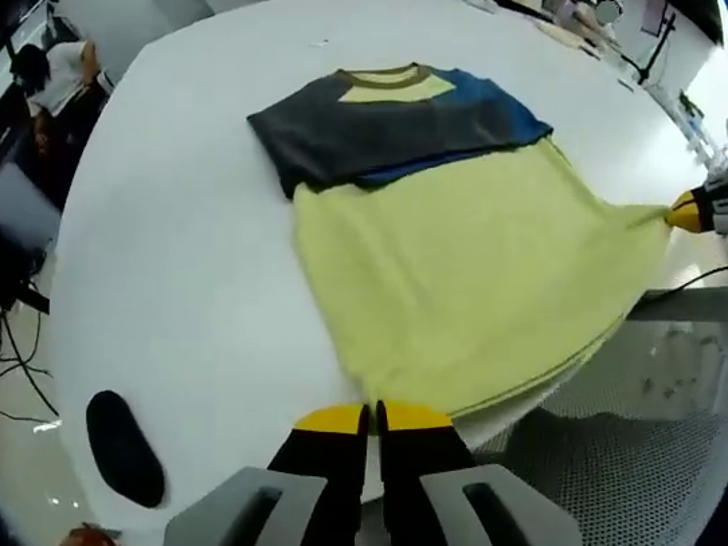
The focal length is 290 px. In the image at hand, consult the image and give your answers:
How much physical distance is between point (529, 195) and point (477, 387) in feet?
0.689

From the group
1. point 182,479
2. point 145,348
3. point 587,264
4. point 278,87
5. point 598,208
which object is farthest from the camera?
point 278,87

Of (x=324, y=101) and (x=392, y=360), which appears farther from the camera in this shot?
(x=324, y=101)

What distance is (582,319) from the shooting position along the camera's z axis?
18.3 centimetres

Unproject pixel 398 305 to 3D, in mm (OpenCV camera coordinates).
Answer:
(25, 23, 203)

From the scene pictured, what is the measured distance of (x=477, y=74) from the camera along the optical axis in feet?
1.174

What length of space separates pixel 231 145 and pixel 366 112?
0.151m

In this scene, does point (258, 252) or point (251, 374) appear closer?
point (251, 374)

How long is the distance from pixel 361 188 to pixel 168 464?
0.946 feet

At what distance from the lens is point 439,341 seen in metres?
0.194

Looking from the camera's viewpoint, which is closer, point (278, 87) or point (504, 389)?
point (504, 389)

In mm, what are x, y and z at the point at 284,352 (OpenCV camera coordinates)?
(-56, 55, 189)

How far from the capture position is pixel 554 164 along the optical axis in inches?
11.05

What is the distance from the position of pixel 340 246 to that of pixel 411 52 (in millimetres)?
393

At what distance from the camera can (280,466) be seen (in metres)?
0.064

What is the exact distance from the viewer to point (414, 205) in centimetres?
23.9

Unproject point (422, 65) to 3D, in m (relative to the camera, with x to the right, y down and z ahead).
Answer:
(0.086, -0.318, 0.344)

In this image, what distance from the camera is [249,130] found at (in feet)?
0.897

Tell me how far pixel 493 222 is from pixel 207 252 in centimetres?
25.3

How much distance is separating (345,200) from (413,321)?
0.115 metres

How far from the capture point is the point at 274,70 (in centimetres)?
33.3

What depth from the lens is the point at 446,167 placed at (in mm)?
261

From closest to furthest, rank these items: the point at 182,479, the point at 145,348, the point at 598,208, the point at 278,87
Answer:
the point at 182,479
the point at 145,348
the point at 598,208
the point at 278,87
